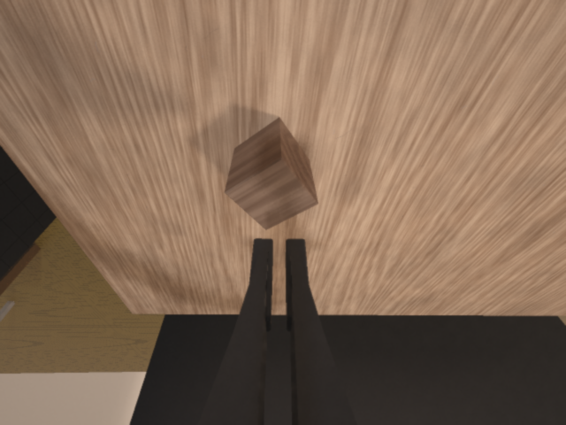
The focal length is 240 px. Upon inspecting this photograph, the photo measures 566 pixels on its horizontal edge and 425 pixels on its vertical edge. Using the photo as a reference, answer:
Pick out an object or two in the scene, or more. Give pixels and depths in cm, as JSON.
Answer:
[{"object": "block", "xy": [271, 176], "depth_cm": 16.1}]

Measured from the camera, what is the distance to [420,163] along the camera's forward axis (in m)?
0.233

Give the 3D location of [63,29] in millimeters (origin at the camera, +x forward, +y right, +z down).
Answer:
(156, -140, -117)

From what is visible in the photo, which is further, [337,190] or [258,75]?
[337,190]

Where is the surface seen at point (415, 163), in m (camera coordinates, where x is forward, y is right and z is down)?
(0.233, 0.127, -0.047)

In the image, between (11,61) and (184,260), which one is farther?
(184,260)

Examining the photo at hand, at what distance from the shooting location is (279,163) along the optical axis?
0.506ft

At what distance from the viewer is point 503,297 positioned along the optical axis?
432 millimetres

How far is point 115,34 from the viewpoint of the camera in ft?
0.519

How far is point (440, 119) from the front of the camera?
0.670 feet

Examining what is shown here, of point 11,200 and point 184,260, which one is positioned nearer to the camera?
point 184,260

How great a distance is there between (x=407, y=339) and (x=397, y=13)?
679 mm

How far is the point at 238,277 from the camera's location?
1.184 feet

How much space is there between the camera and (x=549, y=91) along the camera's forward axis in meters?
0.191

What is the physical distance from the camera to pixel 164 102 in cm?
18.8

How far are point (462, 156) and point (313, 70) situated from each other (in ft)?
0.539

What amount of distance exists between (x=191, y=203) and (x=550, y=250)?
0.478 m

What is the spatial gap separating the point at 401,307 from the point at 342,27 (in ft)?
1.474
